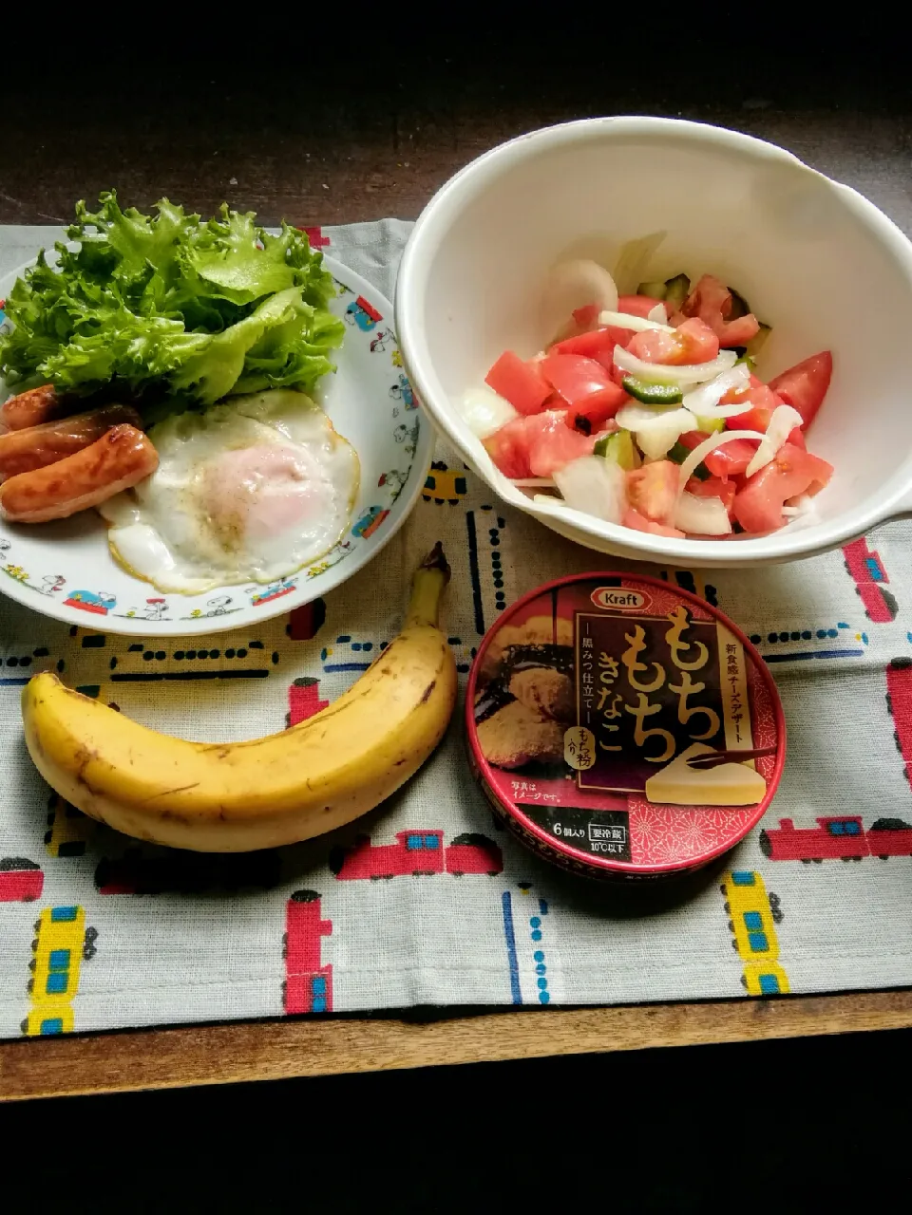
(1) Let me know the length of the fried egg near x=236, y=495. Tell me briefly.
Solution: Measured end to end, the fried egg near x=236, y=495 is approximately 97 mm.
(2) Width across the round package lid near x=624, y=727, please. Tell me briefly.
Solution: For the round package lid near x=624, y=727, the width is 114 mm.
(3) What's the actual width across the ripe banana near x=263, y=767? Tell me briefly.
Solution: The ripe banana near x=263, y=767 has a width of 34 mm.
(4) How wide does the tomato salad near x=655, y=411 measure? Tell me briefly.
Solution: From the image, the width of the tomato salad near x=655, y=411 is estimated at 124 mm.
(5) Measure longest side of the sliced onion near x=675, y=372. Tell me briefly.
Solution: Along its longest axis, the sliced onion near x=675, y=372 measures 41 mm.
